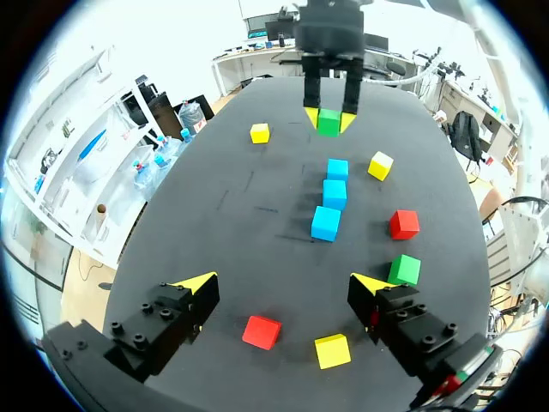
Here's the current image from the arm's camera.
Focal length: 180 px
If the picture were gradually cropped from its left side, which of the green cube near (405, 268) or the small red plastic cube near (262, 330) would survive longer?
The green cube
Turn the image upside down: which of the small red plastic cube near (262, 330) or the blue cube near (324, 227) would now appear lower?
The blue cube
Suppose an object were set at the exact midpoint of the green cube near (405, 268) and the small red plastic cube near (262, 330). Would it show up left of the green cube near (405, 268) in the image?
Yes
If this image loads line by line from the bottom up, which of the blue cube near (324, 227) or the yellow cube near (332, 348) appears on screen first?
The yellow cube
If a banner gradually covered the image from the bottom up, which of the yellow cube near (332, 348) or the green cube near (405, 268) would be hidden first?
The yellow cube
